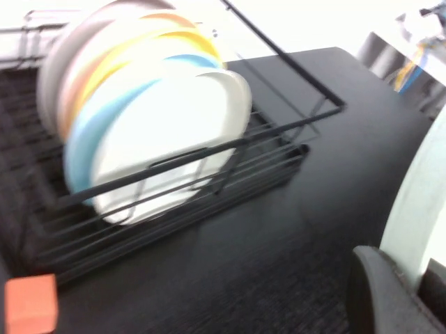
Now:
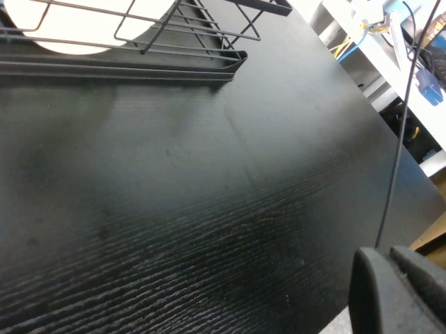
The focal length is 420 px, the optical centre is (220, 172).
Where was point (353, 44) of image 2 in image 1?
[416, 67]
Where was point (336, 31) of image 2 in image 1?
[392, 56]
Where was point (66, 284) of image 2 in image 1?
out of view
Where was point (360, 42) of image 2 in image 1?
[424, 64]
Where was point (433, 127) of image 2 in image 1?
out of view
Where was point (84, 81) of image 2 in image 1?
[172, 237]
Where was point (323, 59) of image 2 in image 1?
[387, 102]
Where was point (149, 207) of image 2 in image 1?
out of view
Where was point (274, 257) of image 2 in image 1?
out of view
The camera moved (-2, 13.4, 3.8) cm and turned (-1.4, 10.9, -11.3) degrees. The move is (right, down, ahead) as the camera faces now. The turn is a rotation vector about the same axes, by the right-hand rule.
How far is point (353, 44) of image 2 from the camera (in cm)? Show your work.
Match in image 1: (416, 67)
Lens distortion: small
Corrected for the turn = (416, 67) rotated by (1.4, -10.9, 11.3) degrees = (343, 94)
Disparity in y = 94 - 44 = 50 px
Pixels from centre = 94 - 172 = -78 px
Depth = (focal length × move down - pixels from centre × move ahead) / disparity = (420 × 13.4 - (-78) × 3.8) / 50 = (5628 - (-296.4)) / 50 = 5924.4 / 50 = 118.5 cm
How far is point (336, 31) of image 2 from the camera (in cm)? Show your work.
Match in image 1: (392, 56)
Lens distortion: small
Corrected for the turn = (392, 56) rotated by (1.4, -10.9, 11.3) degrees = (324, 79)
Disparity in y = 79 - 31 = 48 px
Pixels from centre = 79 - 172 = -93 px
Depth = (focal length × move down - pixels from centre × move ahead) / disparity = (420 × 13.4 - (-93) × 3.8) / 48 = (5628 - (-353.4)) / 48 = 5981.4 / 48 = 124.6 cm
